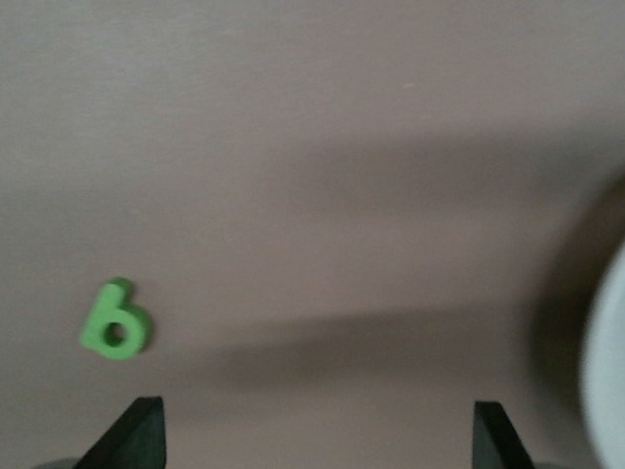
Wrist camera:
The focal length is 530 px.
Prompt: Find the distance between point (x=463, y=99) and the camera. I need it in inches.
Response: It's 8.0 inches away.

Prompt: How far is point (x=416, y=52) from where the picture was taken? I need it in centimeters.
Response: About 20.1 centimeters from the camera.

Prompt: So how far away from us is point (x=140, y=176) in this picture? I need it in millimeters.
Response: 221 millimeters.

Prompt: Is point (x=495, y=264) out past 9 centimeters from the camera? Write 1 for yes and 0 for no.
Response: 1

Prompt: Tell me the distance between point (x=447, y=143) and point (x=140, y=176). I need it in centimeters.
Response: Estimated: 12.6 centimeters.

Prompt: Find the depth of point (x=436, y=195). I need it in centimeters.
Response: It's about 21.5 centimeters away.

